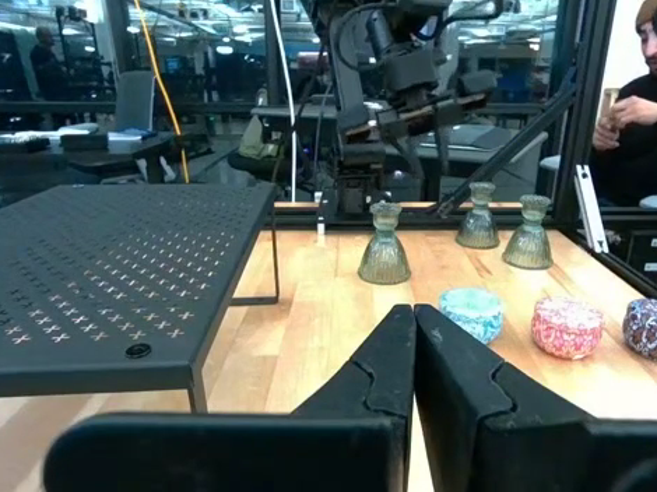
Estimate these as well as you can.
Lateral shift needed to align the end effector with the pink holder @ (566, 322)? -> Right 0.171 m.
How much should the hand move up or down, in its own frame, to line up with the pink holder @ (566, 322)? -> Down 0.152 m.
